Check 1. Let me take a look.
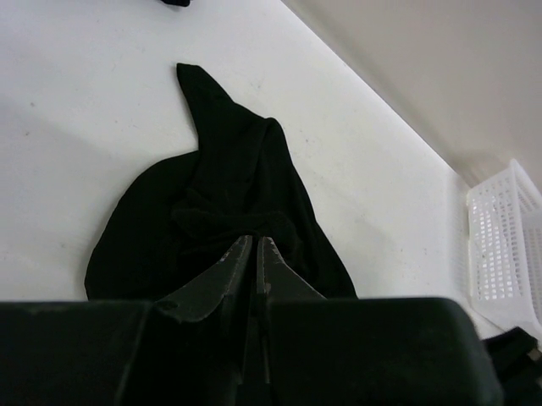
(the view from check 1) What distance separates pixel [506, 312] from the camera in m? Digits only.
0.57

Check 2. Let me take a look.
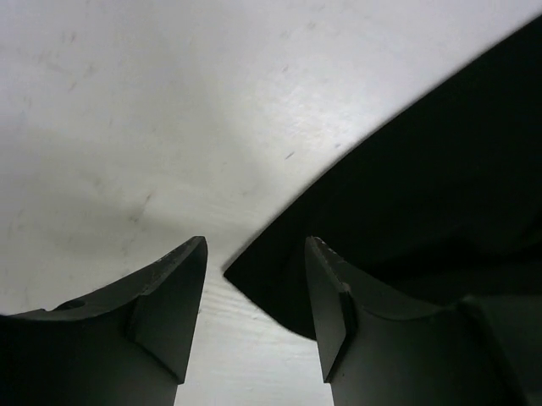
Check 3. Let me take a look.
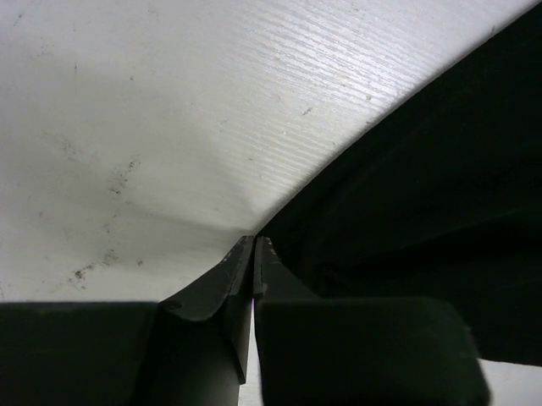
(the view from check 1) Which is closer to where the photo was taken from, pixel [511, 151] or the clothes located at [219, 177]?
clothes located at [219, 177]

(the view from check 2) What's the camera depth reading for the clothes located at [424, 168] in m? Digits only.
0.20

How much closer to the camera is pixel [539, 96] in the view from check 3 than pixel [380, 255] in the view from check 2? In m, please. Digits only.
0.05

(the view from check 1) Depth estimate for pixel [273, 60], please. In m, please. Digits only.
0.43

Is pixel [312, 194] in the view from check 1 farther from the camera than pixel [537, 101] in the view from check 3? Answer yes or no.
Yes.

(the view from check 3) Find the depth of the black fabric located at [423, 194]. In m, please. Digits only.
0.16

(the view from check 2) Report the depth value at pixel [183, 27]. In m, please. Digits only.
0.15

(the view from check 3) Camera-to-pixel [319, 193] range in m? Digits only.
0.15

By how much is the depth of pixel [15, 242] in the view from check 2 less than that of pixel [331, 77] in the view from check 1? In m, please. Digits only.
0.35

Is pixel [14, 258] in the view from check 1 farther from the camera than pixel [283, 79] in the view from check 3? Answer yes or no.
Yes.

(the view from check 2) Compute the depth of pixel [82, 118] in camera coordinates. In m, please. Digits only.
0.15

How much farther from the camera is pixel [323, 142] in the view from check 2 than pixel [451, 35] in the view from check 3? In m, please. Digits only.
0.04

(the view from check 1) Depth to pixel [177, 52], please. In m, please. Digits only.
0.34

